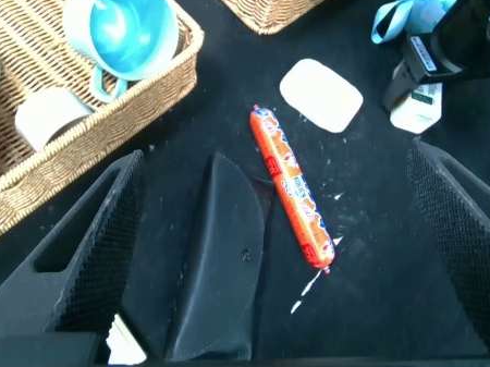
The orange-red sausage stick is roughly 27 millimetres across.
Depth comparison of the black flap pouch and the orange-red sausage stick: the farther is the orange-red sausage stick.
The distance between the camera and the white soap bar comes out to 394 millimetres.
